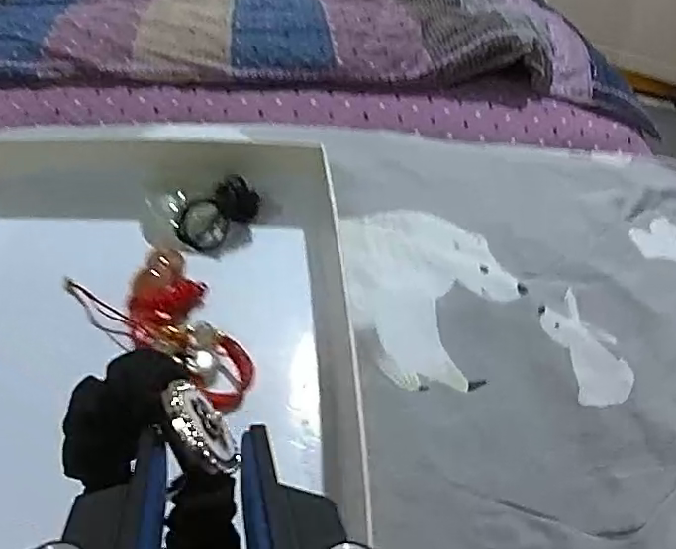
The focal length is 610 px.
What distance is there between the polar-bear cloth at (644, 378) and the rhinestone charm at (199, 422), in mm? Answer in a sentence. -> distance from the polar-bear cloth at (644, 378) to the rhinestone charm at (199, 422) is roughly 218 millimetres
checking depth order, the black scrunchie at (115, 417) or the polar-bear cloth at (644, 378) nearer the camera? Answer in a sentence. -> Of the black scrunchie at (115, 417) and the polar-bear cloth at (644, 378), the camera is closer to the black scrunchie.
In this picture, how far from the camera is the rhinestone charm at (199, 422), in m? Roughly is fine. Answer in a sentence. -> Seen from the camera, the rhinestone charm at (199, 422) lies at a depth of 0.11 metres.
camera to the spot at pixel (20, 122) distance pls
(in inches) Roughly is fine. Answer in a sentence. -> From the lens, the spot at pixel (20, 122) is about 32 inches away.
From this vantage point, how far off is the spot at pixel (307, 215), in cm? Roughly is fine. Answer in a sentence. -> The depth of the spot at pixel (307, 215) is 29 centimetres.
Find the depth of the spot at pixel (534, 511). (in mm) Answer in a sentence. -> The spot at pixel (534, 511) is at a depth of 203 millimetres.
